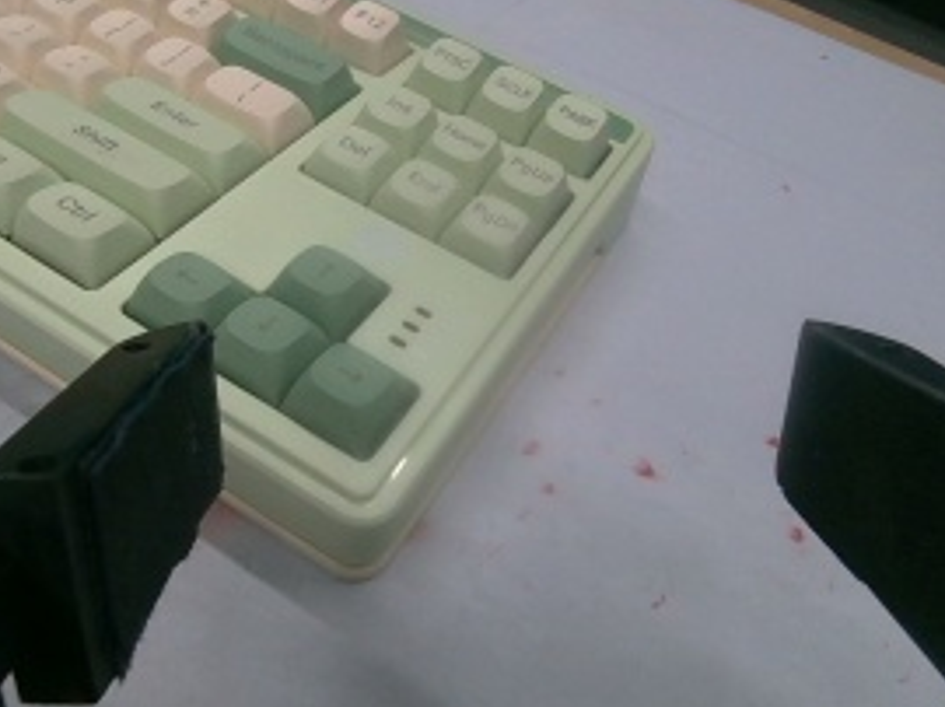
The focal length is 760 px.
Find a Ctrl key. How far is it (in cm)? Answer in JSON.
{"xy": [82, 236], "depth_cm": 14.8}
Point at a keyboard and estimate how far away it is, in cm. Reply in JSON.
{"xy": [134, 131], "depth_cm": 17.5}
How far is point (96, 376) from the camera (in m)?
0.083
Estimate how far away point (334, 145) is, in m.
0.181
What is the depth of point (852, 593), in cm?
16.6
